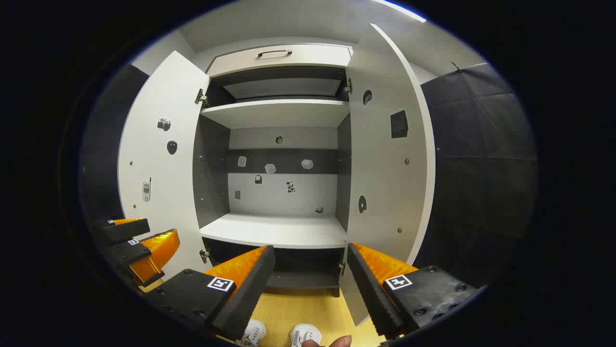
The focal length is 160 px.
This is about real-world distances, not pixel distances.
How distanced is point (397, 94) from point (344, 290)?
53.4cm

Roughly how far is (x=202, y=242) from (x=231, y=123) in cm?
53.1

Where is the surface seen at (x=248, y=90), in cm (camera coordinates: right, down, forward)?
(-27.0, -43.4, 54.4)

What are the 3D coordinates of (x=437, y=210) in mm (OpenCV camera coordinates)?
(776, 225, 676)

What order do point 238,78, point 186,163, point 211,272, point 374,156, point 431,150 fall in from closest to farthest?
1. point 211,272
2. point 431,150
3. point 374,156
4. point 186,163
5. point 238,78

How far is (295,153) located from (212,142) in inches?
13.96

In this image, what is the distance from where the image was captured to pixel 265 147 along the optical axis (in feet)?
2.157

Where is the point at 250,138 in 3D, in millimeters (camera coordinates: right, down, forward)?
(-268, -206, 654)

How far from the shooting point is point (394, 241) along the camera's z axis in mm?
169

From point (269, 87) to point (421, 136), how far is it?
2.060ft

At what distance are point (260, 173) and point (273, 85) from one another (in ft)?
1.441

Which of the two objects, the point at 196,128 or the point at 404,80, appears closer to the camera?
the point at 404,80

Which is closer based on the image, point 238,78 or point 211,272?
point 211,272

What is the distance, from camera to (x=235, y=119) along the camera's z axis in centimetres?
51.1

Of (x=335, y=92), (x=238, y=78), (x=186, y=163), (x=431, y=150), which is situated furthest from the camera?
(x=335, y=92)

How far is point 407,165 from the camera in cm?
16.0

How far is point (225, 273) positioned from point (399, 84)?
30.2 cm

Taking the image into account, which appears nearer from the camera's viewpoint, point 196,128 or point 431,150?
point 431,150

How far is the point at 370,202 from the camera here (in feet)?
0.867

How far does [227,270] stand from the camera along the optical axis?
0.086 m

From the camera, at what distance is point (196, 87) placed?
300mm

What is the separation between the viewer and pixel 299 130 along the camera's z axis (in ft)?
2.154

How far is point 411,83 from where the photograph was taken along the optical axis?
0.123 metres
